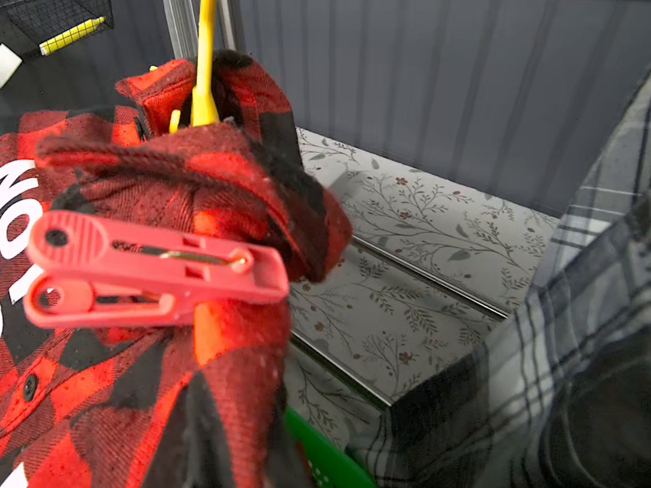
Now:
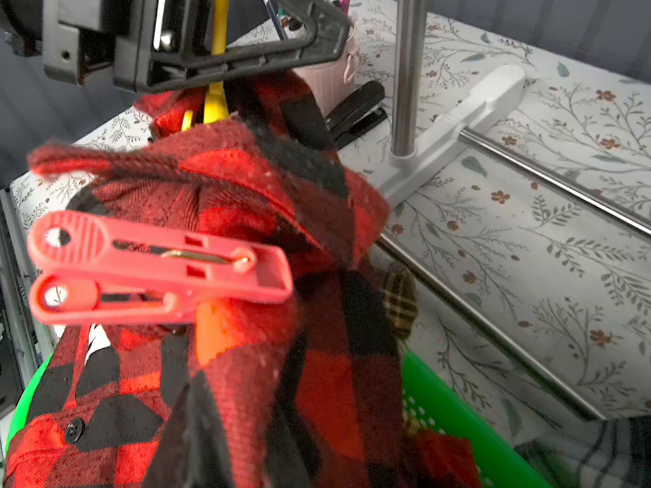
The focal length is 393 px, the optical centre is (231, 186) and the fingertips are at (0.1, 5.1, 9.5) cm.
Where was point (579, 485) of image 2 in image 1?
[368, 462]
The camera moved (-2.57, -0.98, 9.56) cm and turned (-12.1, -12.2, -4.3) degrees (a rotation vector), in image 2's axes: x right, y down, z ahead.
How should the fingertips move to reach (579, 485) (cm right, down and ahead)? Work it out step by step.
Same point in image 1: (368, 462)
Lens distortion: small
With the camera's turn undone = (368, 462) rotated by (12.1, 12.2, 4.3) degrees = (429, 383)
Shift in x = 429 - 579 = -150 px
Pixels from centre = 429 - 231 = 198 px
Depth = (focal length * move right - pixels from centre * move ahead) / shift = (393 * (-2.57) - 198 * 9.56) / (-150) = (-1010.01 - 1892.88) / (-150) = -2902.89 / (-150) = 19.4 cm
Right of the camera ~ 17.2 cm
Down from the camera ~ 13.8 cm
Offset = (right, down, depth) - fingertips = (17.2, 13.8, 19.4) - (0.1, 5.1, 9.5) = (17.1, 8.7, 9.9) cm
Between the fingers? no
